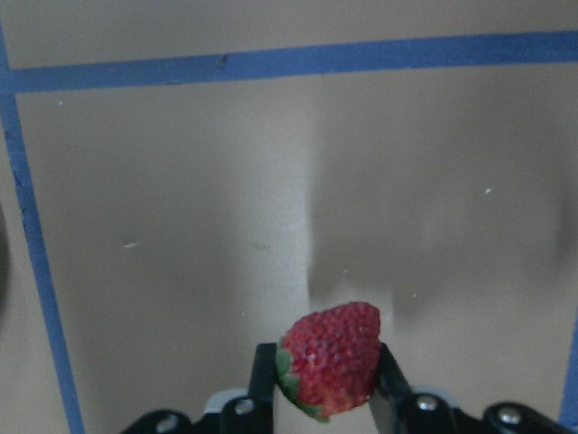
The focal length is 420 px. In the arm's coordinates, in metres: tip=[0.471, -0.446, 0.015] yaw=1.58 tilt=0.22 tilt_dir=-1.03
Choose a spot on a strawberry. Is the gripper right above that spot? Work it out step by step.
Strawberry: at (332, 354)
Where the gripper would land: (322, 369)
Error right in the image ≈ 0.006 m
Error up in the image ≈ 0.020 m
Image right, in the arm's axes = (cos(yaw), sin(yaw)) = (cos(1.58), sin(1.58)) = (-0.009, 1.000)
Image up, in the arm's axes = (-sin(yaw), cos(yaw)) = (-1.000, -0.009)
Move = error right × image right + error up × image up = 0.006 × (-0.009, 1.000) + 0.020 × (-1.000, -0.009) = (-0.020, 0.006) m
Goal = tip + move = (0.471, -0.446) + (-0.020, 0.006) = (0.451, -0.440) m
Distance to move = √((-0.020)² + 0.006²) = 0.021 m
Lined up (within 0.02 m)? 0.021 ≥ 0.02, so no
